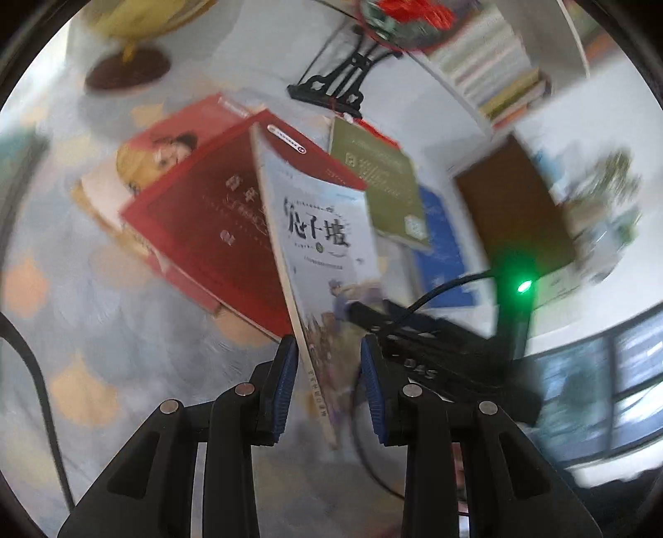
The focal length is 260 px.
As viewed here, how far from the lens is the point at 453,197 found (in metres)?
0.617

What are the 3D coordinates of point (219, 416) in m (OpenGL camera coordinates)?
(-0.032, -0.042, -0.063)

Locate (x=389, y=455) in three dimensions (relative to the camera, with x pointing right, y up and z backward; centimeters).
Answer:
(6.8, -20.0, -22.6)

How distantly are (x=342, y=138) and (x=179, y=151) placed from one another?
0.873ft

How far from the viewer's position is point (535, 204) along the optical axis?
45.0cm

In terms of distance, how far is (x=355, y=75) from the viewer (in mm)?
376

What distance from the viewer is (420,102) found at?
0.462 metres

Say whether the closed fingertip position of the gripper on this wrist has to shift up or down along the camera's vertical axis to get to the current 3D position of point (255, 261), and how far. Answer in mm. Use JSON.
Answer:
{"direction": "up", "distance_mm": 47}

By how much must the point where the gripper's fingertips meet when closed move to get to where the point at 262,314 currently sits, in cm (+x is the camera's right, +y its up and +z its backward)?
(-5.4, 0.3, -7.2)

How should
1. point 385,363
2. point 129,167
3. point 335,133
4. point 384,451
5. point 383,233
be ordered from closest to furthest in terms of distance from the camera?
point 385,363, point 129,167, point 384,451, point 383,233, point 335,133

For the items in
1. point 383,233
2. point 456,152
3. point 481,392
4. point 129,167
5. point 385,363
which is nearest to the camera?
point 385,363

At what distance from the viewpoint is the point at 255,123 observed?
279 mm

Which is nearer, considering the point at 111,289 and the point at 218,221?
the point at 111,289

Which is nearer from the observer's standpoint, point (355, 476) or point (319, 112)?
point (355, 476)

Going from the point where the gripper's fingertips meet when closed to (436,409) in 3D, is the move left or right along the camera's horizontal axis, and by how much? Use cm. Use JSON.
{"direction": "right", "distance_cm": 3.3}

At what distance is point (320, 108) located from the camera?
1.360 ft

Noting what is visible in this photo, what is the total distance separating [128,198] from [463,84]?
710 mm

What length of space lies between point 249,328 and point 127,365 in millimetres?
109

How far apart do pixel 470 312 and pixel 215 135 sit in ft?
1.611

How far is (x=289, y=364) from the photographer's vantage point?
9.8cm

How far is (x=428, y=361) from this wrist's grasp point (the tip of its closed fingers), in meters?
0.073

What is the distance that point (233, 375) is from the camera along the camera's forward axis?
0.180 m

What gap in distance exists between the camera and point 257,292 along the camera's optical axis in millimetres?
209

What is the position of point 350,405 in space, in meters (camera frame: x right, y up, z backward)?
(0.021, -0.127, -0.225)

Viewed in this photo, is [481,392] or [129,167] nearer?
[481,392]

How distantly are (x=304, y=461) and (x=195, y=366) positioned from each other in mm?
125

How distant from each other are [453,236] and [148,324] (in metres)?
0.494
